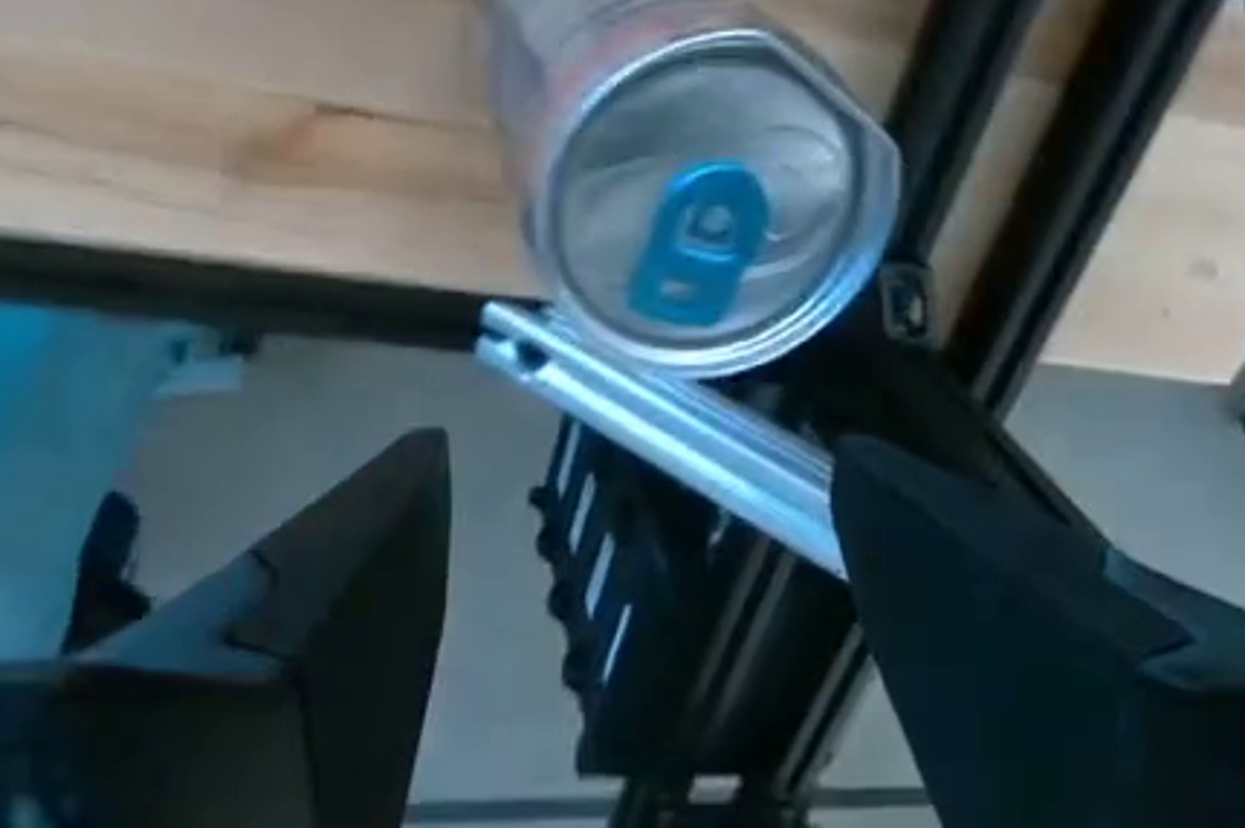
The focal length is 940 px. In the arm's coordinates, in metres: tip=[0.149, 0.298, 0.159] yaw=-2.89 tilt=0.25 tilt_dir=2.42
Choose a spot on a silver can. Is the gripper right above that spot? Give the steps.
Silver can: at (705, 163)
Where the gripper would land: (616, 311)
Error right in the image ≈ 0.013 m
Error up in the image ≈ 0.020 m
Image right, in the arm's axes = (cos(yaw), sin(yaw)) = (cos(-2.89), sin(-2.89)) = (-0.969, -0.249)
Image up, in the arm's axes = (-sin(yaw), cos(yaw)) = (0.249, -0.969)
Move = error right · image right + error up · image up = 0.013 · (-0.969, -0.249) + 0.020 · (0.249, -0.969) = (-0.008, -0.023) m
Goal = tip + move = (0.149, 0.298) + (-0.008, -0.023) = (0.141, 0.275) m
Length of the move = √((-0.008)² + (-0.023)²) = 0.024 m
Lined up (within 0.02 m)? 0.024 ≥ 0.02, so no
